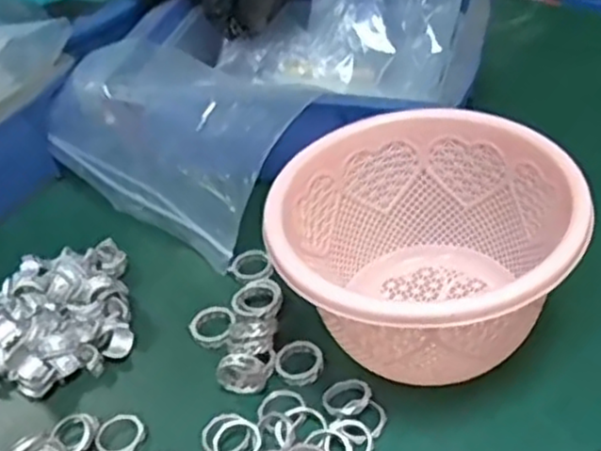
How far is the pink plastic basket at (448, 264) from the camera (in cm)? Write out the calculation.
Endpoints: (263, 244), (591, 244)
True size ≈ 16.6 cm
Size in the image = 591 − 263 = 328 px
Focal length ≈ 730 px
Depth = focal length × true size ÷ size in the image = 730 × 16.6 ÷ 328 = 36.9 cm
